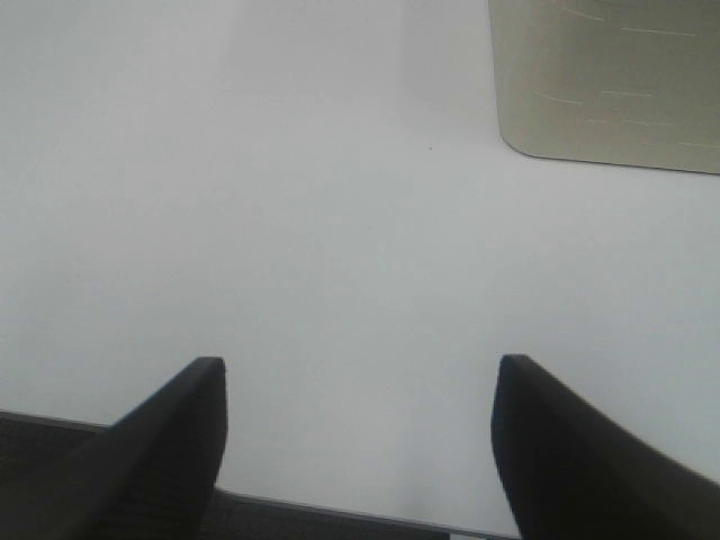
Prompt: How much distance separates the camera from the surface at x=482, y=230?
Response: 419 mm.

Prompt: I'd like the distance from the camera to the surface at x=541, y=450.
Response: 96 mm.

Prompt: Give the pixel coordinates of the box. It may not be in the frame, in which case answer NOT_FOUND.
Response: x=608, y=78

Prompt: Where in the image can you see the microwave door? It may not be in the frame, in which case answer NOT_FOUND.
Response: NOT_FOUND

